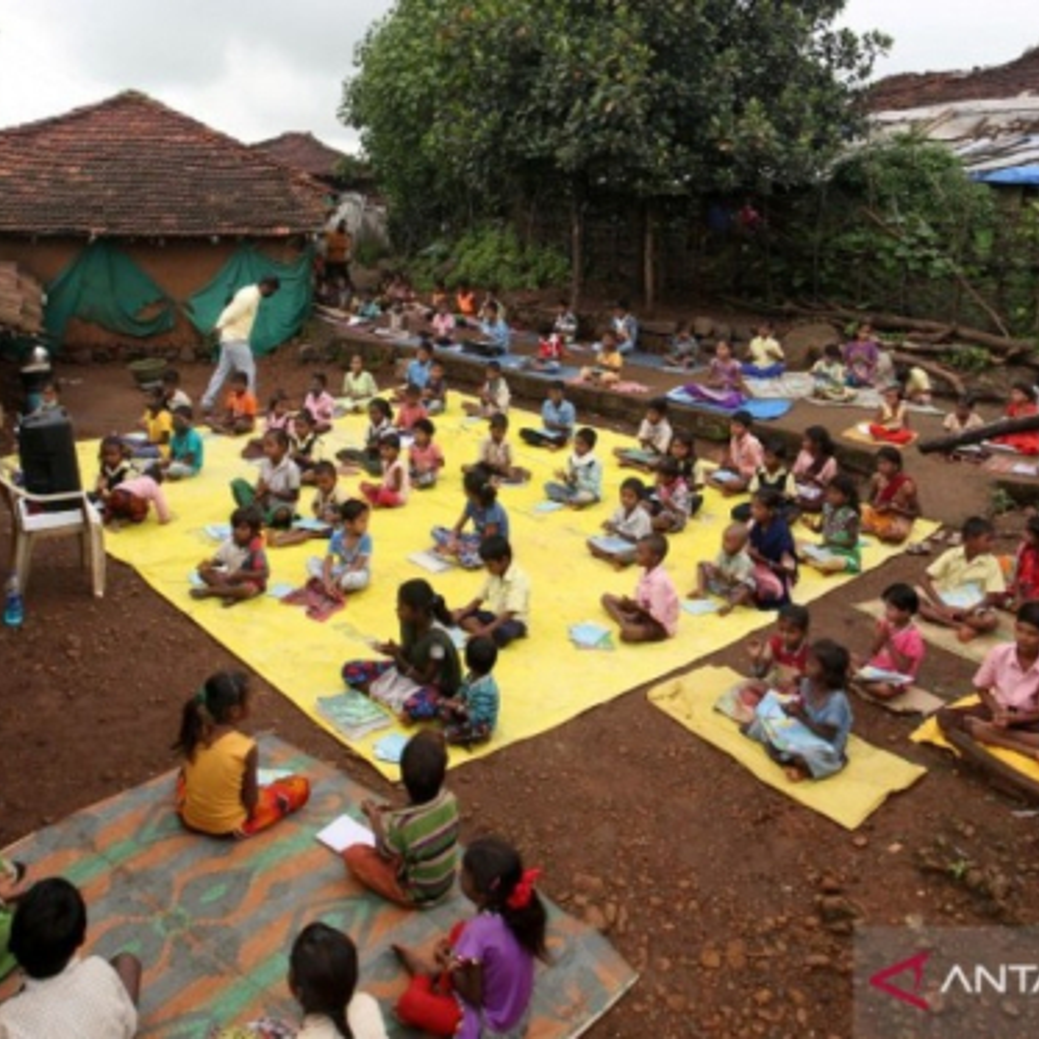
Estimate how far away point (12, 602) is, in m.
7.22
